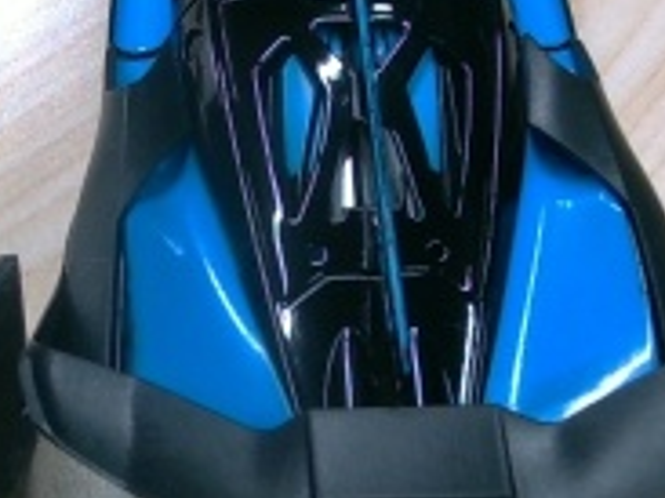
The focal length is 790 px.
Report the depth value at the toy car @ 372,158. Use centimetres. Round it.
8
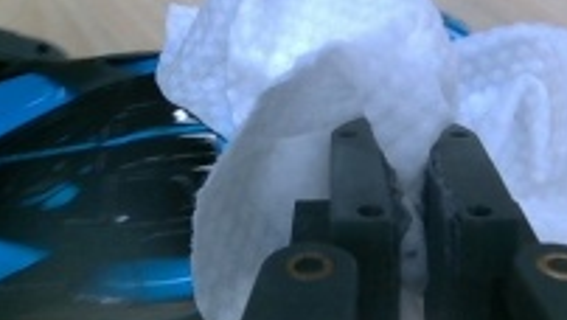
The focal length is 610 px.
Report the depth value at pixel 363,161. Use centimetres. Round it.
8
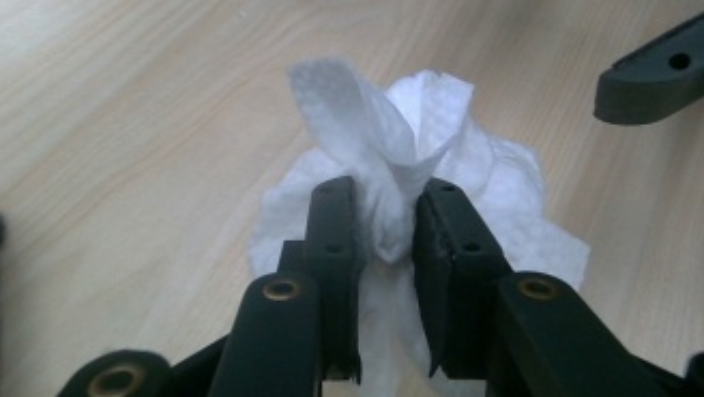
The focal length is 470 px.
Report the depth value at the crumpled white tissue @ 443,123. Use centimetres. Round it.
10
